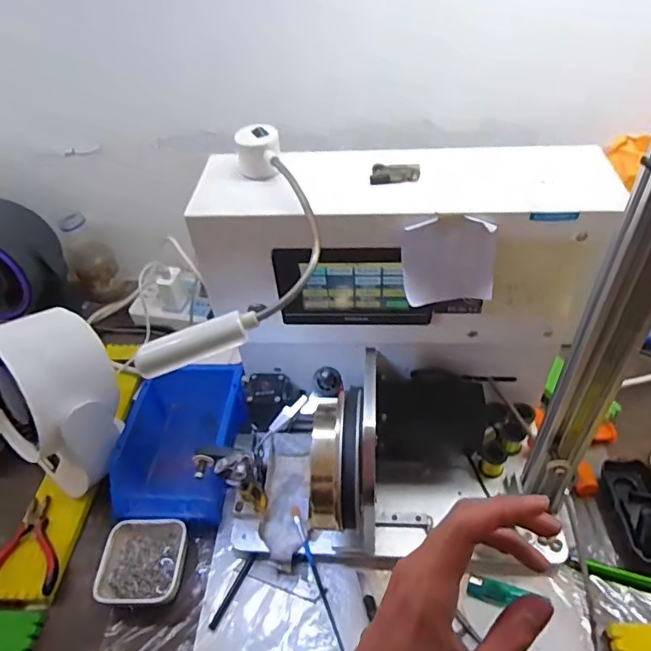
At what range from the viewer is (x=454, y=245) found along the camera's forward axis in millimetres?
408

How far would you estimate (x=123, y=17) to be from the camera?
668 millimetres

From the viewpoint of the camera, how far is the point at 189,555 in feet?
1.858

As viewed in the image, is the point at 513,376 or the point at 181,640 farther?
the point at 513,376

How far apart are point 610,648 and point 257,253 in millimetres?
482

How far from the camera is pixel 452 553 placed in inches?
10.12

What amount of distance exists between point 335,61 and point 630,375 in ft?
1.893

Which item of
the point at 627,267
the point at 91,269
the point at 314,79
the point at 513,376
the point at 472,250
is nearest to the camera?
the point at 627,267

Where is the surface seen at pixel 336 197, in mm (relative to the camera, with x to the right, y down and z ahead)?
(9, -101, 405)

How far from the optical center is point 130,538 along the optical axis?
572 mm

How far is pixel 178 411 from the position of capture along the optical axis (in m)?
0.719

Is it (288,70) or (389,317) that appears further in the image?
(288,70)

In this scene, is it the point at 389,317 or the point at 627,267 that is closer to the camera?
the point at 627,267

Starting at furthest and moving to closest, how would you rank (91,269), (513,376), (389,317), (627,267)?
1. (91,269)
2. (513,376)
3. (389,317)
4. (627,267)

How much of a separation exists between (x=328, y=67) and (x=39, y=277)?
1.641 ft

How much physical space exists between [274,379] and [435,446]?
201mm

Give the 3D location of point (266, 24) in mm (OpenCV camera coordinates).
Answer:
(-76, -392, 662)

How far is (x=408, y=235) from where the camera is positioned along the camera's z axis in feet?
1.318

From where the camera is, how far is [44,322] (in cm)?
58.6

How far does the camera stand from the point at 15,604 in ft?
1.796

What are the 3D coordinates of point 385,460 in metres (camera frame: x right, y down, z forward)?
(0.070, 0.155, 0.591)

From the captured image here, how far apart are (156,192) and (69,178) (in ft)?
0.428

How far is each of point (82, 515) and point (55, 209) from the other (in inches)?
18.74
